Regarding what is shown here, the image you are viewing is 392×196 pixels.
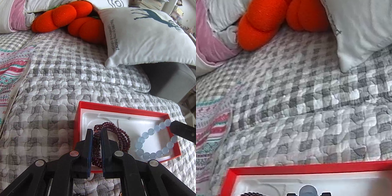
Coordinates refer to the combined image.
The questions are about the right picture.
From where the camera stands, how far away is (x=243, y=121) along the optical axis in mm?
436

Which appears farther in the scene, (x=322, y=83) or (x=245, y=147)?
(x=322, y=83)

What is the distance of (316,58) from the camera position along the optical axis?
0.47 m

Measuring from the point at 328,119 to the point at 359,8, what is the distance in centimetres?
17.4

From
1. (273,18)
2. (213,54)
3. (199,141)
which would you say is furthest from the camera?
(213,54)

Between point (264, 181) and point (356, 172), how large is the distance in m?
0.10

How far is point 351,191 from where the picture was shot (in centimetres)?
16.0

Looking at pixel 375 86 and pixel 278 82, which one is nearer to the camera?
pixel 375 86

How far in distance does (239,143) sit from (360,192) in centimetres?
25.0

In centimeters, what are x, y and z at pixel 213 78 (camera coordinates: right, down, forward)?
(-31.0, -8.7, 79.4)

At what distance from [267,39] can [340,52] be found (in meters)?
0.38

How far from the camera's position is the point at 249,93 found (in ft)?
1.59

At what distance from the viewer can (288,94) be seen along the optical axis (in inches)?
16.15

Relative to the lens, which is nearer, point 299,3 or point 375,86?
point 375,86

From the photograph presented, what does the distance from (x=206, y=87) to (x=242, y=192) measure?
0.62m

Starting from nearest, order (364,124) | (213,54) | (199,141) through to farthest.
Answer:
1. (364,124)
2. (199,141)
3. (213,54)

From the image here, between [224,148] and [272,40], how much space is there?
439 millimetres

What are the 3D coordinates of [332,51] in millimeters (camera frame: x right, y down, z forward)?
(81, -103, 462)

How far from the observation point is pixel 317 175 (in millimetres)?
185

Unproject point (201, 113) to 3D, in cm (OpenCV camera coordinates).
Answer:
(-28.1, 3.6, 61.2)

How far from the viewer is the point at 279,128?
0.34m

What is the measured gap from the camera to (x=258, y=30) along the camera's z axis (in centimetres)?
63.7

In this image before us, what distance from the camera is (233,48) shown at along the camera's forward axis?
2.620 ft
